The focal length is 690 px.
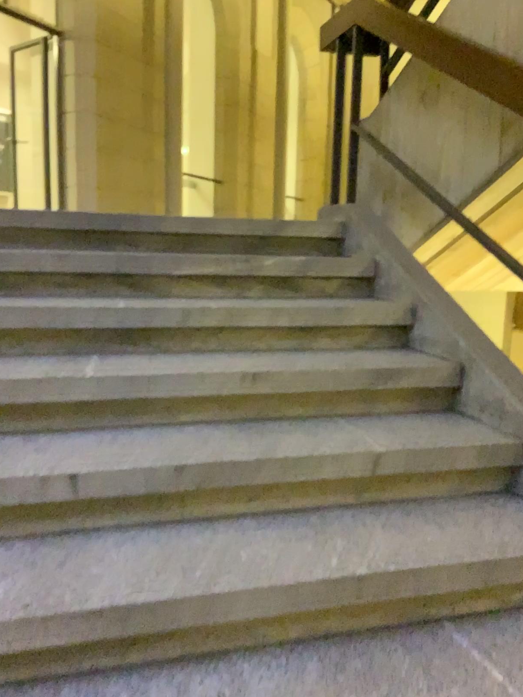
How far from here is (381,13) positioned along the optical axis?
2840 mm

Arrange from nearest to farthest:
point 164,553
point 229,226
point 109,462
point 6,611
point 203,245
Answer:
1. point 6,611
2. point 164,553
3. point 109,462
4. point 203,245
5. point 229,226

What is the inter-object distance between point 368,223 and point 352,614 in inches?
80.5

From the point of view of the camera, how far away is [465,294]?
2569 mm

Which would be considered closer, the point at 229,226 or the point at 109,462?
the point at 109,462

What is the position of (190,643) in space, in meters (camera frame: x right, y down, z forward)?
(-0.14, 0.58, 1.36)

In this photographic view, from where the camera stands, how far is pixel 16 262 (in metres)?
2.37

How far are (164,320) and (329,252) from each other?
101 cm

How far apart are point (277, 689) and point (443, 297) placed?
4.98 feet

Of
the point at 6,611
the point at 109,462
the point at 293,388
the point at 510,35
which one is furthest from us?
the point at 510,35

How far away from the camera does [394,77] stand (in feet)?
10.4

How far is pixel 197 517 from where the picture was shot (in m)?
1.62

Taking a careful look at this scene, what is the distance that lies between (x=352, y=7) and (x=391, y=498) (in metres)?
2.28

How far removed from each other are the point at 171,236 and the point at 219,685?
2.00 metres

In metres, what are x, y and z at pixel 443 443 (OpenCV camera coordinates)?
(0.48, 0.25, 1.84)

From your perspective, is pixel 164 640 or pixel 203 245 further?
pixel 203 245

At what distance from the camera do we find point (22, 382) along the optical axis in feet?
5.88

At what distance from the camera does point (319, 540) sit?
1551mm

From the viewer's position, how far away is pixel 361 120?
132 inches

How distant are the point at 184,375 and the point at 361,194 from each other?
1.81m

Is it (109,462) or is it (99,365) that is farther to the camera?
(99,365)

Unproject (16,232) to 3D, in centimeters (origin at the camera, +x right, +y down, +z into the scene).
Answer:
(-93, -44, 264)

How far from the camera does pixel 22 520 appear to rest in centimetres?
152
